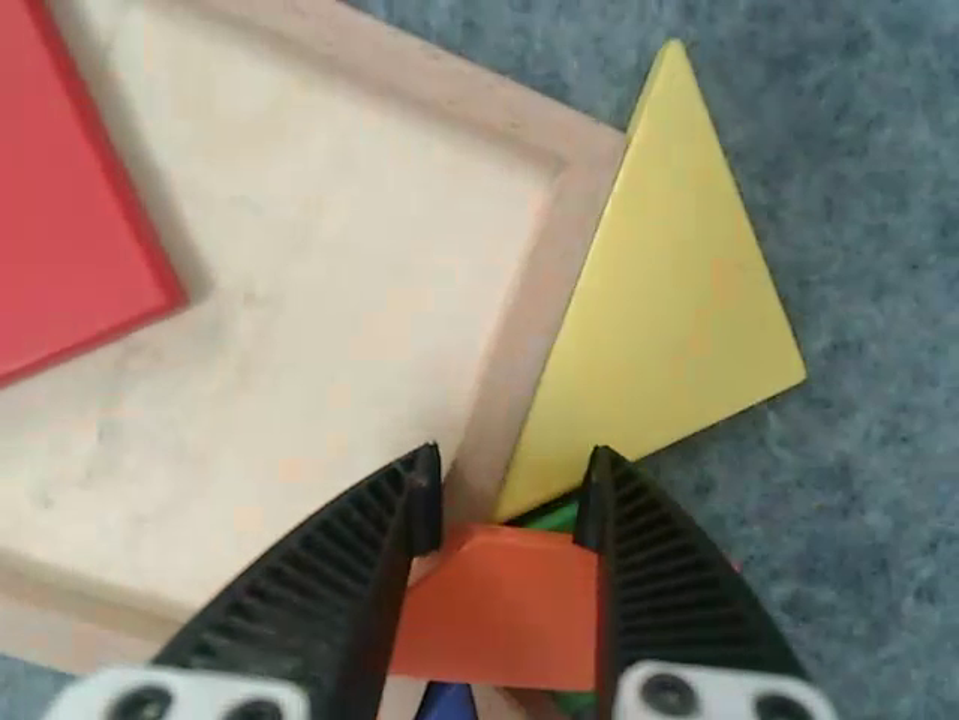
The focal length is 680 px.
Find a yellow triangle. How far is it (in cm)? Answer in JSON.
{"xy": [675, 341], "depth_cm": 13.4}
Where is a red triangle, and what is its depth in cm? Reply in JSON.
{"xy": [87, 276], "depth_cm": 11.8}
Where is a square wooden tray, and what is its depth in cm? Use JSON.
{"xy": [375, 209], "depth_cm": 12.9}
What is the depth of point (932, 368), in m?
0.140
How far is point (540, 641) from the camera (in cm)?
12.3
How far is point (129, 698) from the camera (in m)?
0.071
